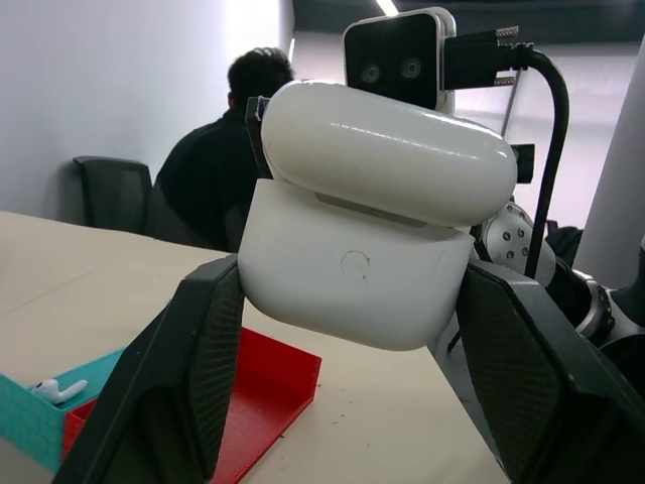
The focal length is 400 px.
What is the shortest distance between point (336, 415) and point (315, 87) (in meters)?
0.309

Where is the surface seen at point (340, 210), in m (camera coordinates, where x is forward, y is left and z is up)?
(0.087, -0.004, 0.007)

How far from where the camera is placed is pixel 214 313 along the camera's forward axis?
0.239 ft

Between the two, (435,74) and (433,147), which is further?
(435,74)

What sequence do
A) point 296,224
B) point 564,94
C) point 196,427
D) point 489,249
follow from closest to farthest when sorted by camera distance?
1. point 196,427
2. point 296,224
3. point 564,94
4. point 489,249

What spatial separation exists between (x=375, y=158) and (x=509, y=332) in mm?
40

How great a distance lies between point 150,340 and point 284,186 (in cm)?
4.2

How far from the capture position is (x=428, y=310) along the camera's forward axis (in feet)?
0.279

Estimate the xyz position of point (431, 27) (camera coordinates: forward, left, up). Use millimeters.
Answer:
(156, -43, 85)

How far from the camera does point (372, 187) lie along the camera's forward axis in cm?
7.8

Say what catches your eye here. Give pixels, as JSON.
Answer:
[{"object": "flat red-and-teal tray", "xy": [268, 389]}]

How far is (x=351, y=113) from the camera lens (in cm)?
7.6

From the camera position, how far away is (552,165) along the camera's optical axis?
0.170m

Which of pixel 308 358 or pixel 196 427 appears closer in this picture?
pixel 196 427

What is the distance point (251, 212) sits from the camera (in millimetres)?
92

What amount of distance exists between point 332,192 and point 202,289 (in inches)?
1.27

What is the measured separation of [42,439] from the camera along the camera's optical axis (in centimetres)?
22.5

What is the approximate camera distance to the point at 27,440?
0.232 m
